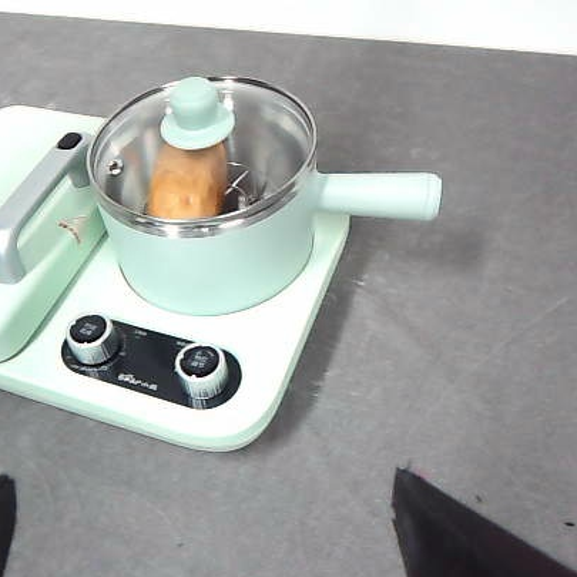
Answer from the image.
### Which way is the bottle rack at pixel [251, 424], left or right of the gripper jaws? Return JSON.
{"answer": null}

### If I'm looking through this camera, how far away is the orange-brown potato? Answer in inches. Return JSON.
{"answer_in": 16.9}

